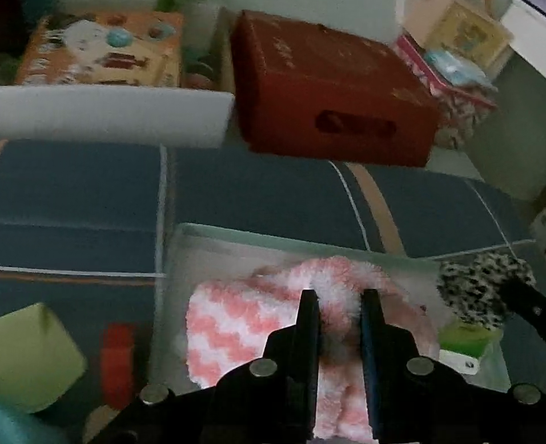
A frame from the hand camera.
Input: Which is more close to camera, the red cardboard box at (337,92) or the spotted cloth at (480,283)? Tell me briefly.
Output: The spotted cloth.
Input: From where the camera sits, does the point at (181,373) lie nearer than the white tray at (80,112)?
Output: Yep
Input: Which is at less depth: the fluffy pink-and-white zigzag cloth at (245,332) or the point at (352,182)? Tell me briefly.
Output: The fluffy pink-and-white zigzag cloth at (245,332) is nearer.
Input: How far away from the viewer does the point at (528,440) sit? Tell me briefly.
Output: Roughly 45 mm.
